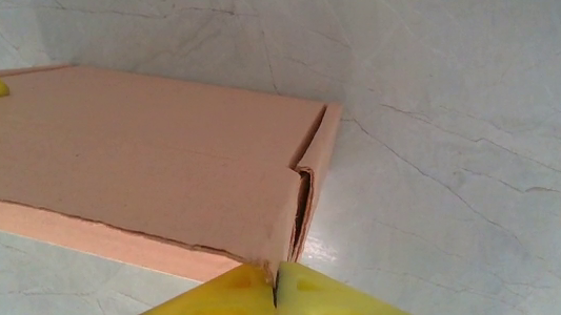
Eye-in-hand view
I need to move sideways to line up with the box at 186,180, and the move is 2 centimeters to the left.
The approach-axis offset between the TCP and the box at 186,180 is 2 centimeters.
